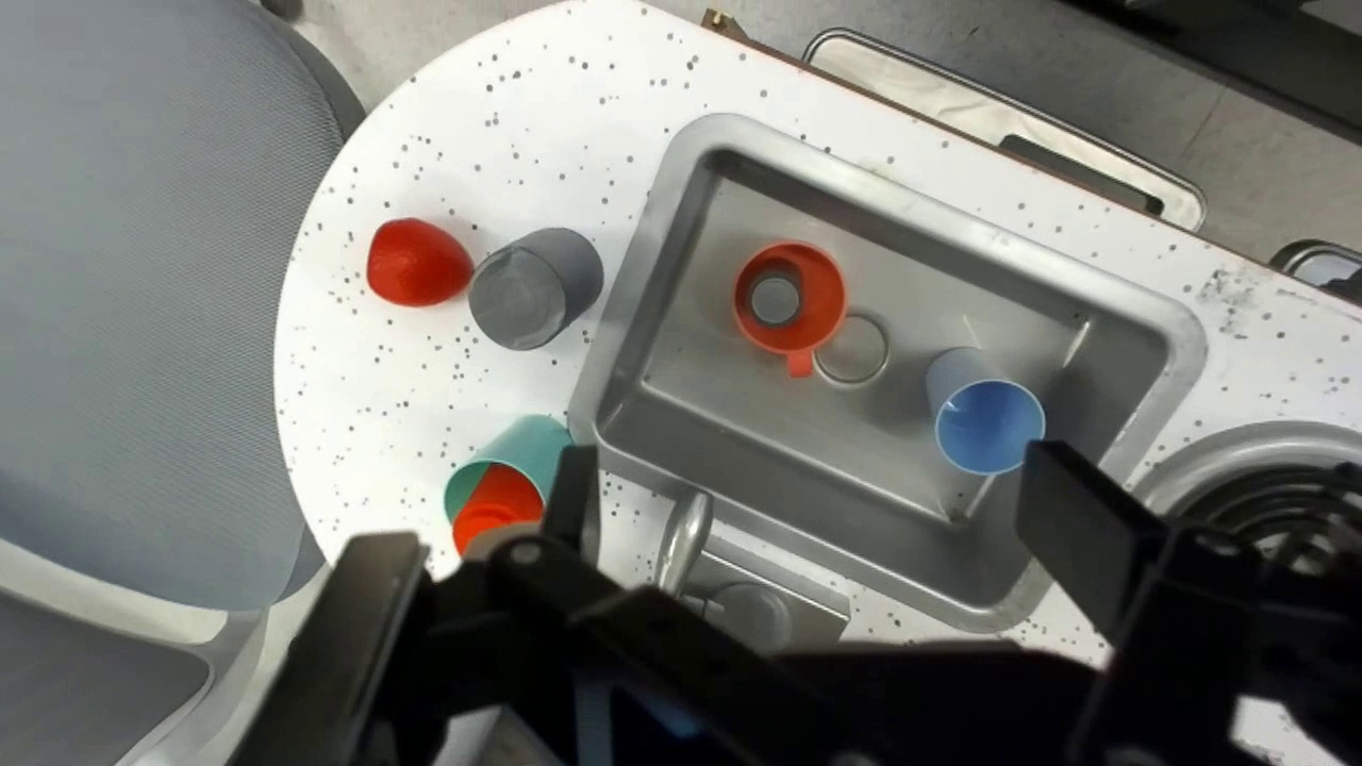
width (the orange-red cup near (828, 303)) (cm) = 5
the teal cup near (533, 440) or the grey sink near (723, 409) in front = teal cup
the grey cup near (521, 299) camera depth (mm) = 326
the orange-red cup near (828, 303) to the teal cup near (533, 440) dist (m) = 0.16
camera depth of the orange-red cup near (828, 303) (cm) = 38
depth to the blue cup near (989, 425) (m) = 0.35
